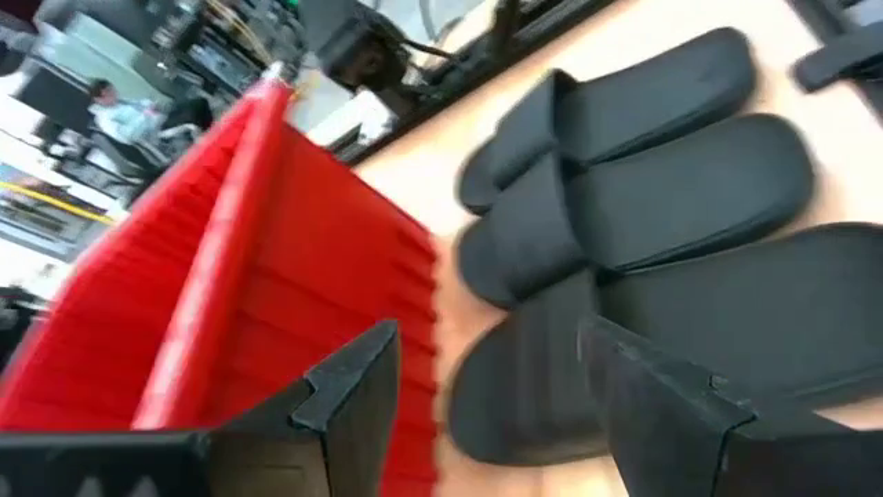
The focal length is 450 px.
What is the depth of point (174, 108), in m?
4.267
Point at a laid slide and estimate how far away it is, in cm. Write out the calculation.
Location: (602, 118)
Opposite edges: (468, 161), (748, 51)
Size in the image = √((748 - 468)² + (161 - 51)²) = 301 px
Real size ≈ 22.4 cm
Distance from the camera = focal length · real size / size in the image = 450 · 22.4 / 301 = 33.5 cm
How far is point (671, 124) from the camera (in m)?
0.300
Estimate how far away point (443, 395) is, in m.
0.351
